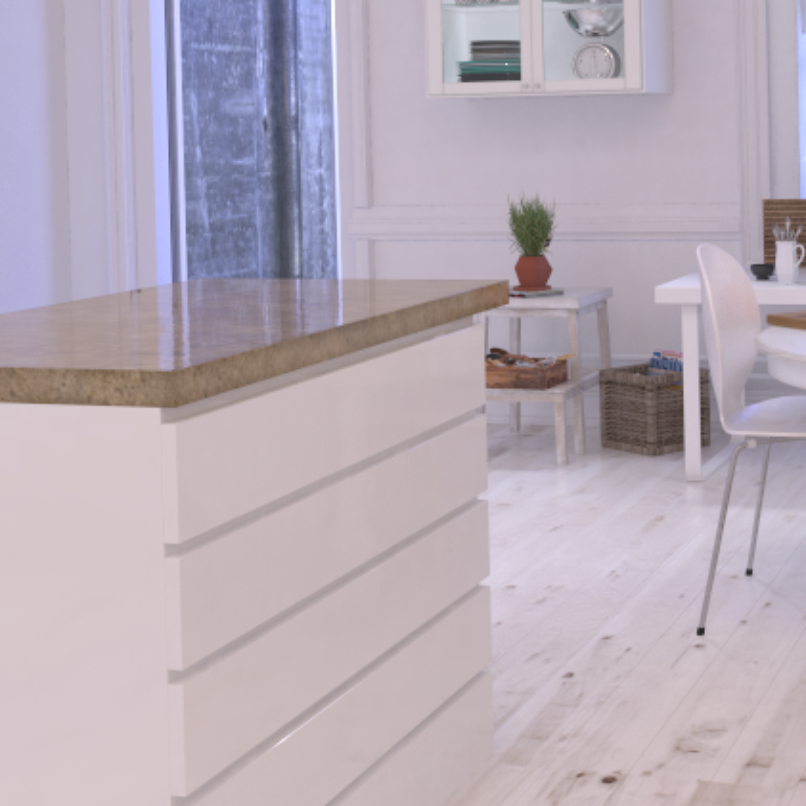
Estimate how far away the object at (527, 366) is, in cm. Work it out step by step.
Endpoints: (484, 367), (569, 370)
Physical span ≈ 28.6 cm
Span in pixels = √((569 − 484)² + (370 − 367)²) = 85 px
Focal length ≈ 1700 px
Distance = focal length × physical span / span in pixels = 1700 × 28.6 / 85 = 572.0 cm
